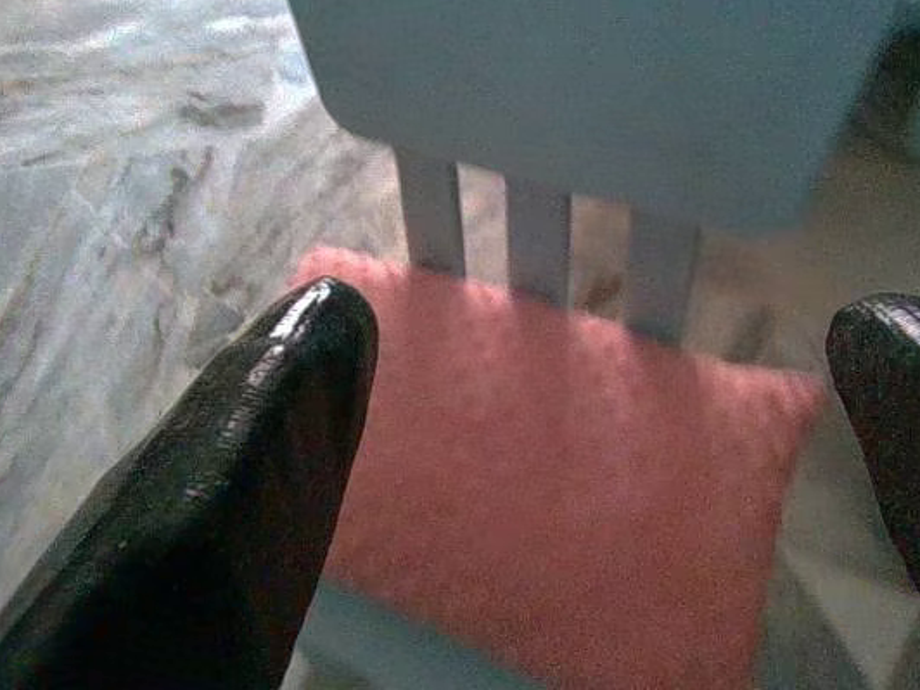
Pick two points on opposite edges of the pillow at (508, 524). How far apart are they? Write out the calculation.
Physical size ≈ 22.0 cm
Opposite edges: (473, 647), (570, 314)
Size in the image = √((570 - 473)² + (647 - 314)²) = 347 px
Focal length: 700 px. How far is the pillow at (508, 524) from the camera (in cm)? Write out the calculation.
Distance = focal length × physical size / size in the image = 700 × 22.0 / 347 = 44.4 cm
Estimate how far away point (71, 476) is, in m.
0.90
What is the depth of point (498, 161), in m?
0.47
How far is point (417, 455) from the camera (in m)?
0.44
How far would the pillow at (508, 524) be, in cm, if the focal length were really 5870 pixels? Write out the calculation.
Distance = focal length × physical size / size in the image = 5870 × 22.0 / 347 = 372.2 cm
